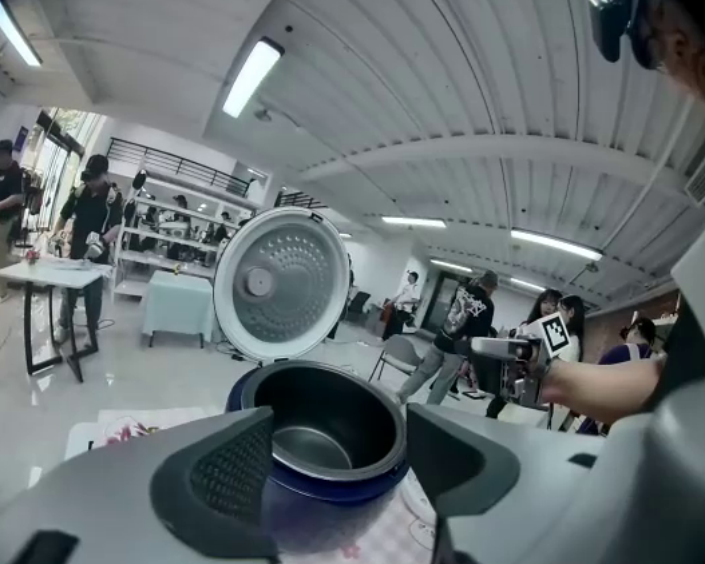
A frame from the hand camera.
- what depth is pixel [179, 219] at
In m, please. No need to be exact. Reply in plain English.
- From the viewpoint of this photo, pixel [179, 219] is 2.41 meters away.
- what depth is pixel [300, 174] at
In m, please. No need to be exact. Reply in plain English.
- From the viewpoint of this photo, pixel [300, 174] is 3.67 meters away.
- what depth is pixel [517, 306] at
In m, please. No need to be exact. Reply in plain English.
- From the viewpoint of this photo, pixel [517, 306] is 4.08 meters away.
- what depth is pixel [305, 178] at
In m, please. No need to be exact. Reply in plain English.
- From the viewpoint of this photo, pixel [305, 178] is 3.54 meters away.
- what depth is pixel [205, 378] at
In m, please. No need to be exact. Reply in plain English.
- From the viewpoint of this photo, pixel [205, 378] is 1.35 meters away.
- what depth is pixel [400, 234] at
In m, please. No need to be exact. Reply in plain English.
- From the viewpoint of this photo, pixel [400, 234] is 4.90 meters away.
